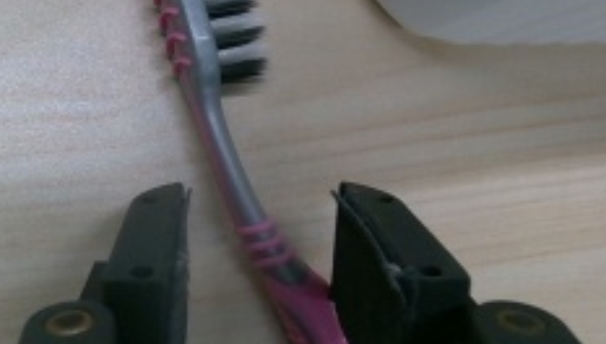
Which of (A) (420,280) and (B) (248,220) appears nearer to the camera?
(A) (420,280)

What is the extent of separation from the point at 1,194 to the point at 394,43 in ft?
0.296

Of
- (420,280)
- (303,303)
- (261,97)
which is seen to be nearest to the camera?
(420,280)

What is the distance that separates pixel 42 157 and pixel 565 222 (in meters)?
0.127

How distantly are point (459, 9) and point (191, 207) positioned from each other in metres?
0.065

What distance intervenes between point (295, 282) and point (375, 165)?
0.042m

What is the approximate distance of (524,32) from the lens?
0.133 meters

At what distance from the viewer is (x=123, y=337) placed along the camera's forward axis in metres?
0.067

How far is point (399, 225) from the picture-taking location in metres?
0.086

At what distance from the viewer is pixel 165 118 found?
0.358ft

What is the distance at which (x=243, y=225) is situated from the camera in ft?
0.354

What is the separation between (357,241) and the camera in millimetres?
87

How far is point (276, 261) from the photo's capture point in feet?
0.344

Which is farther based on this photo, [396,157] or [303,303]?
[396,157]

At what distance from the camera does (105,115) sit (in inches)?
4.09

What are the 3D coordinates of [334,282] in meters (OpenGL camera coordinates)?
(0.005, -0.019, -0.096)

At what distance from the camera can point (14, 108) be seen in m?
0.097

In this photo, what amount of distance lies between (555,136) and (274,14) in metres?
0.080

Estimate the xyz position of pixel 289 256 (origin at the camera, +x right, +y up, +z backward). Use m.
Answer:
(-0.003, -0.015, -0.100)

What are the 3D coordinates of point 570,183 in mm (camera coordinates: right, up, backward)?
(67, -3, -156)

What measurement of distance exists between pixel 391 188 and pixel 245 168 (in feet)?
0.116

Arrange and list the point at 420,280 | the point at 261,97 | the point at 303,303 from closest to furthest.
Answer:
the point at 420,280 → the point at 303,303 → the point at 261,97
